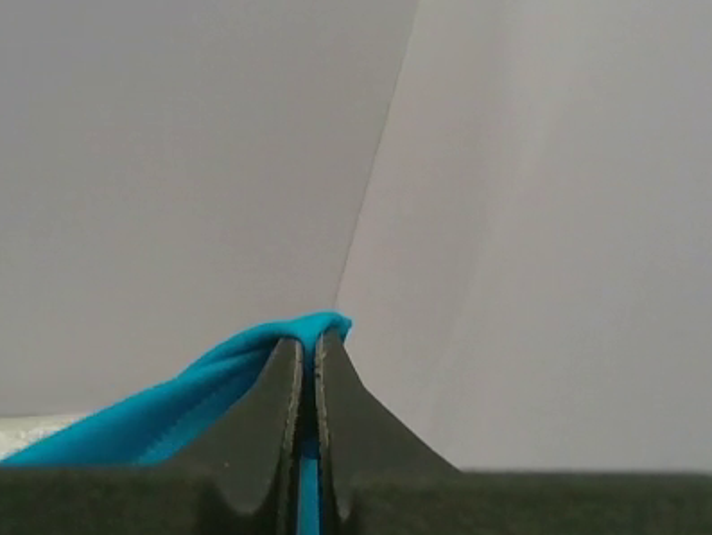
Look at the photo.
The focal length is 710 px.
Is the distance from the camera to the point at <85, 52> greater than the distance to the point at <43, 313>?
No
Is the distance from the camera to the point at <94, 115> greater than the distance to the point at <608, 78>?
Yes
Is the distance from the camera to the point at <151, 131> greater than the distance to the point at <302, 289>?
No
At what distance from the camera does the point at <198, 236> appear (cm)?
74.5
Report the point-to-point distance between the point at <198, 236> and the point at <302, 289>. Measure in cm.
15.4
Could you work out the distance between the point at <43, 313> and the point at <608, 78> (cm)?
60.0
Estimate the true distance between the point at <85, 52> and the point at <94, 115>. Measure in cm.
6.0
